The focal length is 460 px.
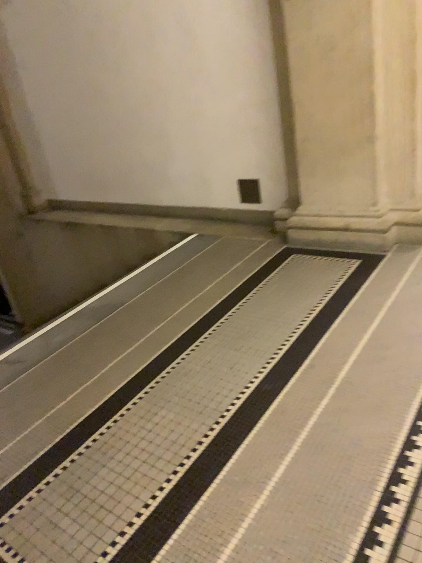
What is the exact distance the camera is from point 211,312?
2.73 m

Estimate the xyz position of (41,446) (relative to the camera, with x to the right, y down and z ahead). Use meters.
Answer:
(-0.71, 0.72, 1.95)

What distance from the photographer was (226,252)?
352cm

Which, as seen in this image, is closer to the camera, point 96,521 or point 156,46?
point 96,521

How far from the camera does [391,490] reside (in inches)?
58.0

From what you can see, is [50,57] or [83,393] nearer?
[83,393]

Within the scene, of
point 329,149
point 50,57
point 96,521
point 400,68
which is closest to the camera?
point 96,521

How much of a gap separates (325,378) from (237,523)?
2.52 feet

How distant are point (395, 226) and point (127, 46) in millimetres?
2713

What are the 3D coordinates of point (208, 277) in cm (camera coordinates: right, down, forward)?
(-1, 1, 318)

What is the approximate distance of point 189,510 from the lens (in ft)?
5.10

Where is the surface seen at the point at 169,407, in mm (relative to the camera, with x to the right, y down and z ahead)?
(-179, 579, 2047)

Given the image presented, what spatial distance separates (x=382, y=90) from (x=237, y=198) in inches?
60.0

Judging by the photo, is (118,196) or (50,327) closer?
(50,327)

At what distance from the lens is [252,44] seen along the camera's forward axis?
3.32 m

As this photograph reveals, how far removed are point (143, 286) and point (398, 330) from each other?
5.65 ft

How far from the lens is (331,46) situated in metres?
2.76

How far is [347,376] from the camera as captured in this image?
79.3 inches

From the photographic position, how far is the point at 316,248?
3287 mm

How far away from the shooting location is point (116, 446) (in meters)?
1.87

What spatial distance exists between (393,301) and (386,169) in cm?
100

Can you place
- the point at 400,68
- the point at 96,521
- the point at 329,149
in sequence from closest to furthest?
the point at 96,521
the point at 400,68
the point at 329,149

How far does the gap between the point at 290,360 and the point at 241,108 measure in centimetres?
223
